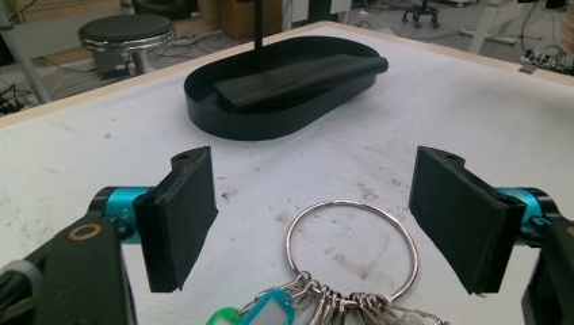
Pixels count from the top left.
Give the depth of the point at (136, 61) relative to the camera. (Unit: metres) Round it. 1.13 metres
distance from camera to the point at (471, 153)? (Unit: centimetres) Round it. 29 centimetres
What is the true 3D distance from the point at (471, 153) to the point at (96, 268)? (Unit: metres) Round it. 0.32 metres
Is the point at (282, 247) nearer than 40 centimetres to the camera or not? yes
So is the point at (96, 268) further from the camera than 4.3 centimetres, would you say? yes
